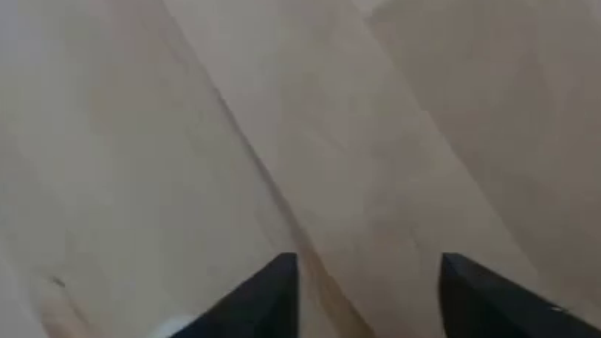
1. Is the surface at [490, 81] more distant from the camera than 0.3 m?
No.
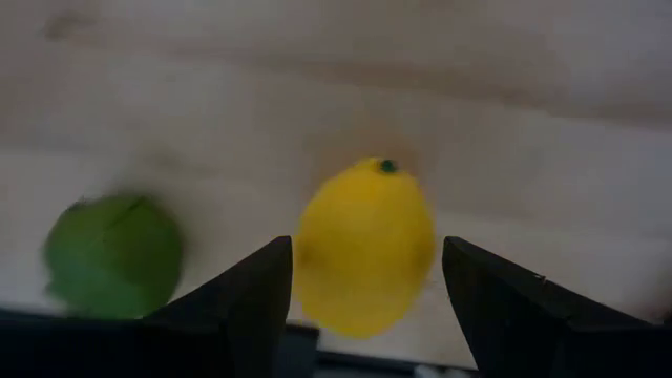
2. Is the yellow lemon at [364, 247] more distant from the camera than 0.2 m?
No.
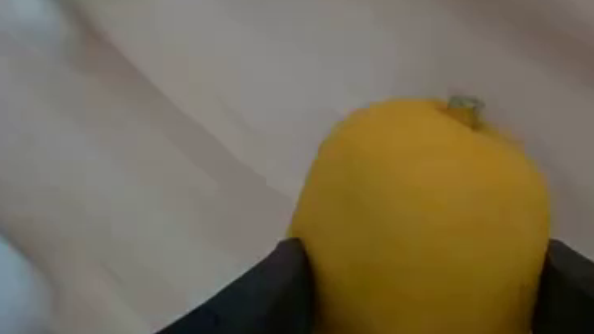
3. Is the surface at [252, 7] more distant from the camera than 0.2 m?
Yes.
